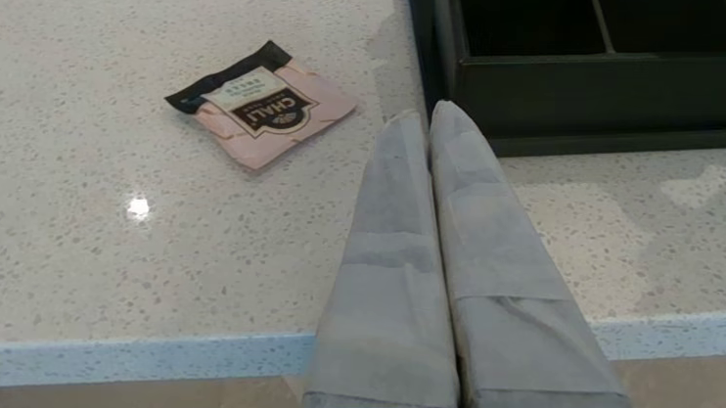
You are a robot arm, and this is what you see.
the camera and point x=343, y=1 more than 74 cm apart? True or false?
False.

How much distance separates the camera from the sachet at x=262, y=104?
It's roughly 37.9 cm from the lens.

Of point x=317, y=69 and point x=557, y=238, which one is farther from the camera?
Point x=317, y=69 is deeper.

what is distance of point x=44, y=293 to the camera
Maybe 31.1 cm.

